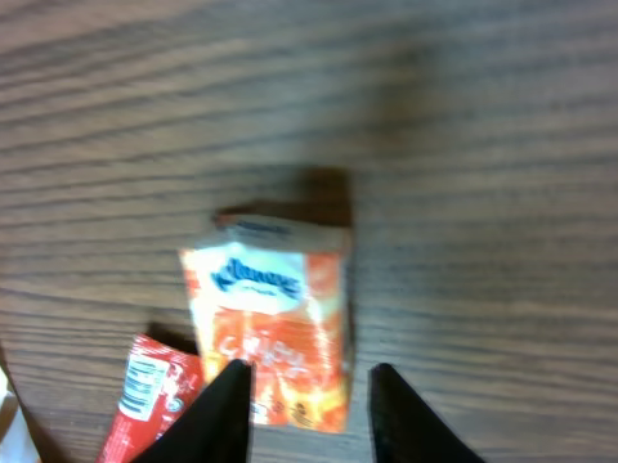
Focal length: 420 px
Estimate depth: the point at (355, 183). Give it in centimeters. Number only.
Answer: 14.0
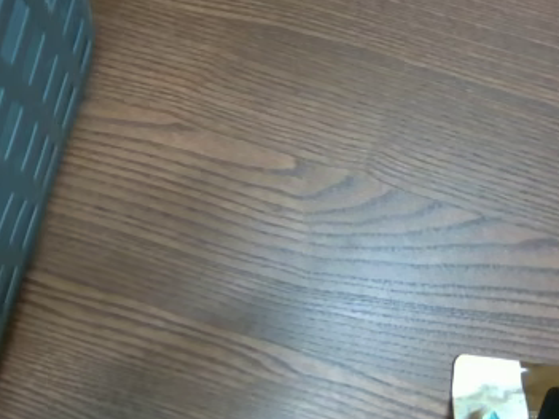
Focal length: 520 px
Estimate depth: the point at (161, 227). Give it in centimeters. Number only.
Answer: 34.0
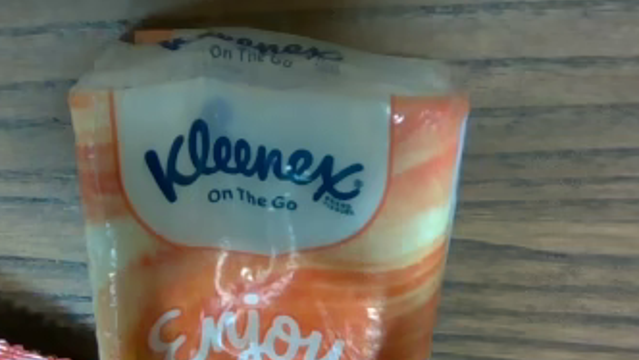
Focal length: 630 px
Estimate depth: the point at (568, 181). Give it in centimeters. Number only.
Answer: 11.4
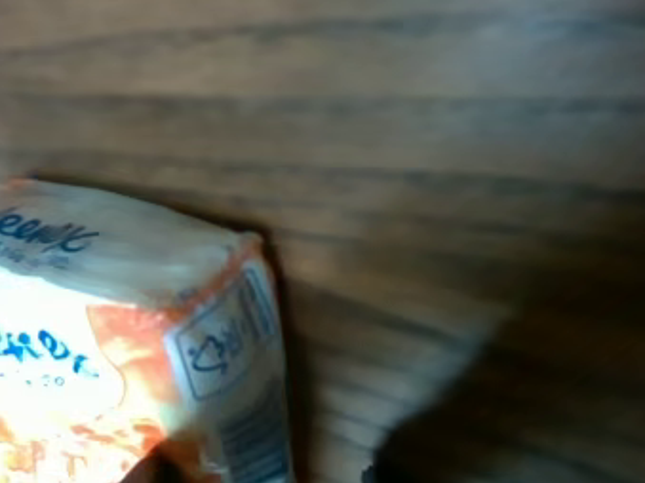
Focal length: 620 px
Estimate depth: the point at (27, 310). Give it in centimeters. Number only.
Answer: 8.0
